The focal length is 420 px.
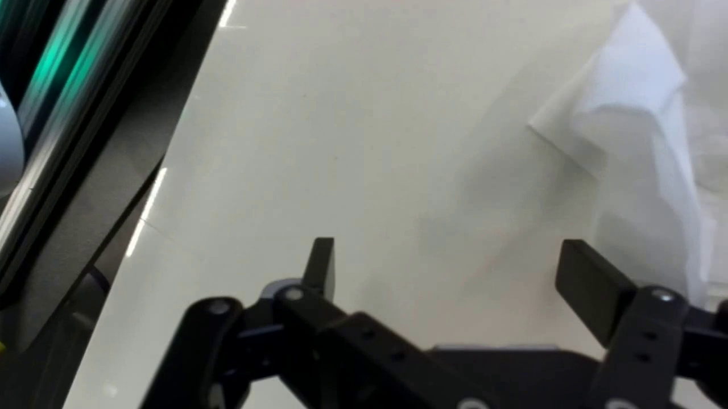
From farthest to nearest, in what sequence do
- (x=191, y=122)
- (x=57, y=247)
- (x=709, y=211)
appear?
(x=57, y=247) → (x=191, y=122) → (x=709, y=211)

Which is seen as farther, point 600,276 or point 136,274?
point 136,274

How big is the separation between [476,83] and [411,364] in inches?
5.02

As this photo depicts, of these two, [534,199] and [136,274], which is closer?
[534,199]

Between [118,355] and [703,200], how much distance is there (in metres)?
0.365

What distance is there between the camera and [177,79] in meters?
0.313

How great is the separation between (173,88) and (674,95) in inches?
12.26

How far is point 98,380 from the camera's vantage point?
326mm

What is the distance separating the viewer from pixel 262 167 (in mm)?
213

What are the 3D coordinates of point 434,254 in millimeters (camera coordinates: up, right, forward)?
(-24, 34, 209)

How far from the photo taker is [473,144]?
0.599 feet

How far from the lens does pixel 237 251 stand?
0.239 m

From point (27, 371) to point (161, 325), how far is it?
2544 mm

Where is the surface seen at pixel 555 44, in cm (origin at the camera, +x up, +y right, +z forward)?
(6.2, 7.2, 16.0)

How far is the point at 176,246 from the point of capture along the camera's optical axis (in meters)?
0.249

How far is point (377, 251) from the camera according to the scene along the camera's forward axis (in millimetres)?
217

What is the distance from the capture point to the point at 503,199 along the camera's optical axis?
18.9 cm
